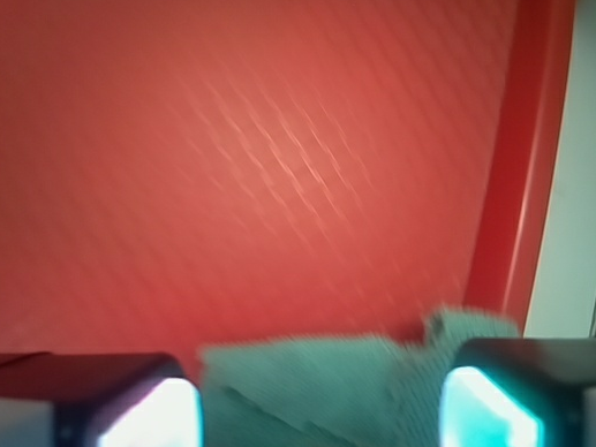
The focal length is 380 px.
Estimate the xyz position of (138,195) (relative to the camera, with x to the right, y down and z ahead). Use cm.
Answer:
(-6.1, -1.1, 14.6)

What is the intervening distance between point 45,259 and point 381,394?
5.29 inches

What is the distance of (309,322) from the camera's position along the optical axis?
146mm

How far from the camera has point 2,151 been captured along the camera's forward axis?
14.2 centimetres

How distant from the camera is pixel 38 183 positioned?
143mm

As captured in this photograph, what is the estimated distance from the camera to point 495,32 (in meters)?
0.159

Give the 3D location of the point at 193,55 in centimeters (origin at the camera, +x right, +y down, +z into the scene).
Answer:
(-4.1, -6.6, 15.0)

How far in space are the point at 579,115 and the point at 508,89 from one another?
0.116 feet

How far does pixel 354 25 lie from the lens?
156 mm

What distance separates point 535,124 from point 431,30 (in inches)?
2.29

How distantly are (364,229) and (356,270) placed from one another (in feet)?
0.053

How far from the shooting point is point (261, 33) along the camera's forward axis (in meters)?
0.153

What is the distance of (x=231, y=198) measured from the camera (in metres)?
0.148

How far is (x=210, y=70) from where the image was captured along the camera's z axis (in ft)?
0.494

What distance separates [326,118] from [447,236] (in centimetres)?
6.7

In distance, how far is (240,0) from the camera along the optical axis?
0.501 ft

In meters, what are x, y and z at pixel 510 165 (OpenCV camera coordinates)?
(0.081, -0.023, 0.143)

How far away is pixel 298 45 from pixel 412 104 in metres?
0.052
